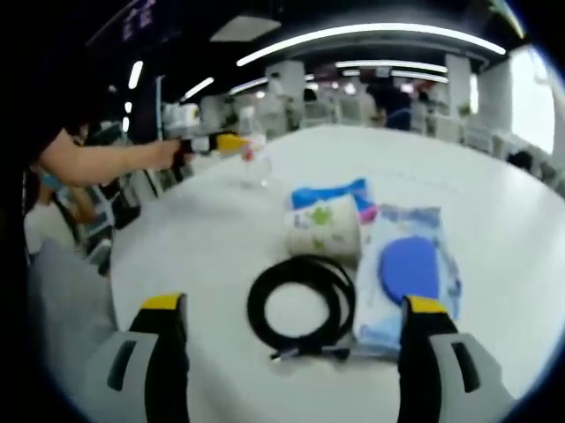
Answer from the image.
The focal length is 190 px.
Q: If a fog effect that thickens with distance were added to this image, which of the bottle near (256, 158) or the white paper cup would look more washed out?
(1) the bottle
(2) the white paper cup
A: (1) the bottle
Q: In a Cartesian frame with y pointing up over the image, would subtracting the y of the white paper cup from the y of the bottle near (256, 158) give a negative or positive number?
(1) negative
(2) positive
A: (2) positive
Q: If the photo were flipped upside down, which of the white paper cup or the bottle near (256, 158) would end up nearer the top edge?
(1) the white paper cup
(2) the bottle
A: (1) the white paper cup
